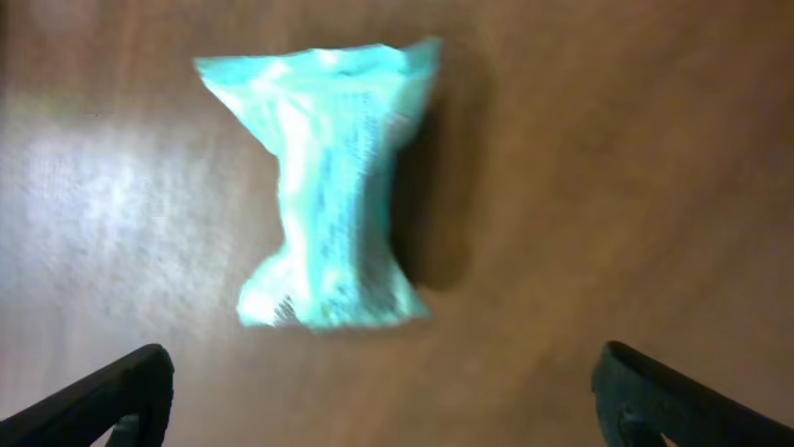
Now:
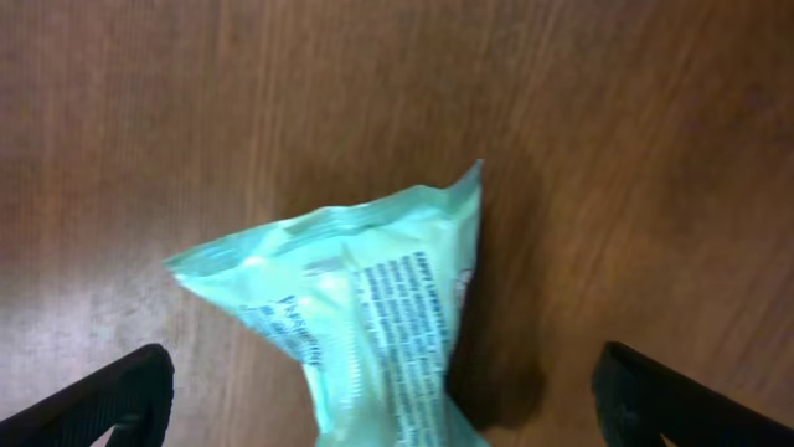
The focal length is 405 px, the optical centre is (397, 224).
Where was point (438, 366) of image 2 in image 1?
[361, 170]
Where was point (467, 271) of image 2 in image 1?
[405, 116]
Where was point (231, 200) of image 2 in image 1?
[256, 47]
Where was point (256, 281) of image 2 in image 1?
[256, 93]
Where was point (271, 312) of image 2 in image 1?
[261, 111]
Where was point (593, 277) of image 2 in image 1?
[522, 171]
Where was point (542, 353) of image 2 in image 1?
[471, 228]
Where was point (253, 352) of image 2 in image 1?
[252, 175]
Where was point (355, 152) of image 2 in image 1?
[352, 26]
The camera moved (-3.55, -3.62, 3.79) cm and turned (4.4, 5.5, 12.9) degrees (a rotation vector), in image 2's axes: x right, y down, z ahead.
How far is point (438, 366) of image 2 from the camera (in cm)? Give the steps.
In image 1: (361, 170)
Lens distortion: small
With the camera's turn undone = (361, 170) rotated by (-4.4, -5.5, -12.9) degrees = (314, 214)
Parallax in y = 214 - 366 = -152 px
Pixels from centre = 214 - 224 = -10 px
Depth = (focal length · move down - pixels from centre · move ahead) / parallax = (405 · (-3.62) - (-10) · 3.79) / (-152) = (-1466.1 - (-37.9)) / (-152) = -1428.2 / (-152) = 9.4 cm
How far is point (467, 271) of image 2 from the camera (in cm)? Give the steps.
In image 1: (405, 116)
Lens distortion: small
With the camera's turn undone = (405, 116) rotated by (-4.4, -5.5, -12.9) degrees = (346, 153)
Parallax in x = 346 - 467 = -121 px
Pixels from centre = 346 - 397 = -51 px
Depth = (focal length · move right - pixels from centre · move ahead) / parallax = (405 · (-3.55) - (-51) · 3.79) / (-121) = (-1437.75 - (-193.29)) / (-121) = -1244.46 / (-121) = 10.3 cm
